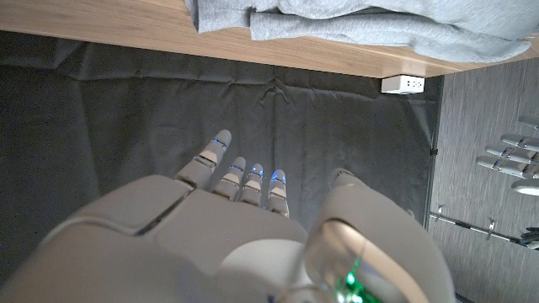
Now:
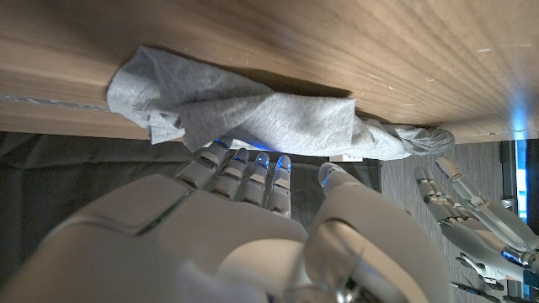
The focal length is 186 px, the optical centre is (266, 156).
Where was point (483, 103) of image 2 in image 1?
out of view
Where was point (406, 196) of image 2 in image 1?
[459, 144]
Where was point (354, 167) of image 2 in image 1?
[409, 102]
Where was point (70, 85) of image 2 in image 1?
out of view
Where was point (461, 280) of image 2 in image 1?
[513, 233]
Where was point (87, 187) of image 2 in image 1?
[137, 102]
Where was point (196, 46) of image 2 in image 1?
out of view
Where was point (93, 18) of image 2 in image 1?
out of view
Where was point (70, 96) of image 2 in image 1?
out of view
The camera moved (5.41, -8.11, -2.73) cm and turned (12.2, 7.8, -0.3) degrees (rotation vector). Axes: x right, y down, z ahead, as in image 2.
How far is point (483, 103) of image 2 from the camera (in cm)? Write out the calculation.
Match in image 1: out of view, so can't triangulate
Estimated depth ≈ 18.8 cm
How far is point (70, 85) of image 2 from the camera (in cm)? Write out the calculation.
Match in image 1: out of view, so can't triangulate
Estimated depth ≈ 14.6 cm
